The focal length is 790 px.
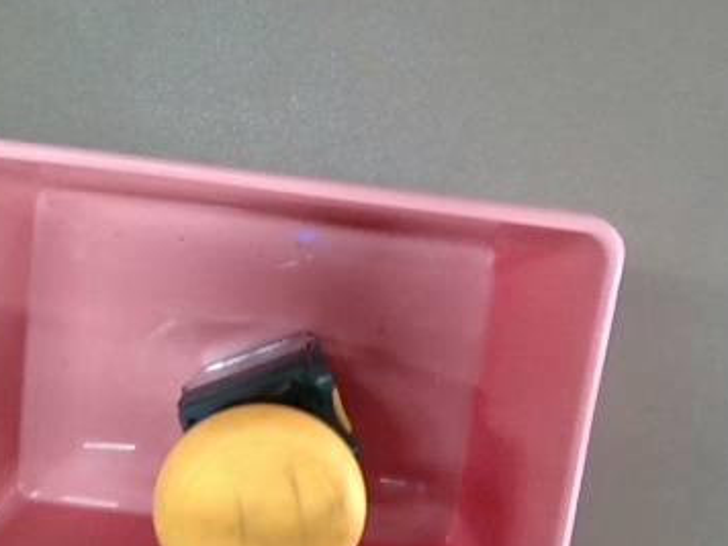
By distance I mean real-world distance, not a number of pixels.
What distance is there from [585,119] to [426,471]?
0.106 meters

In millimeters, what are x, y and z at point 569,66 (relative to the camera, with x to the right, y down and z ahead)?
(55, -55, 215)

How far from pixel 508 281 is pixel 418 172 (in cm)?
3.8

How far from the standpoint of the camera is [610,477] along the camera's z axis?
0.747 feet

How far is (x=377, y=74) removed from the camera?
21.3cm

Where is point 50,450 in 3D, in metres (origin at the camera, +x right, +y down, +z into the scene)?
(-0.089, 0.050, 0.218)

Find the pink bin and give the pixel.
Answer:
(577, 410)

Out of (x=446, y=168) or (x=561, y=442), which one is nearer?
(x=561, y=442)

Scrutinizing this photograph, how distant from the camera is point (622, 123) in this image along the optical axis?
0.217 m

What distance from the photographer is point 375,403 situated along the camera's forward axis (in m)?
0.221

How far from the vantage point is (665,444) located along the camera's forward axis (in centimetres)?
22.8

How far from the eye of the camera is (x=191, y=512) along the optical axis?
0.454 feet

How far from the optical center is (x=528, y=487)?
0.178 m

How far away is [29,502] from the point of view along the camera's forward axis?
0.217 m

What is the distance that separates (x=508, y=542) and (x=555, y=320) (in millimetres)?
56

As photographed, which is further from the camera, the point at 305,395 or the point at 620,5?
the point at 620,5

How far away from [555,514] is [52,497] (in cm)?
14.1

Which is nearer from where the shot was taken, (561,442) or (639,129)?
(561,442)

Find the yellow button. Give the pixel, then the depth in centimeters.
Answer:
(260,506), 14.0 centimeters
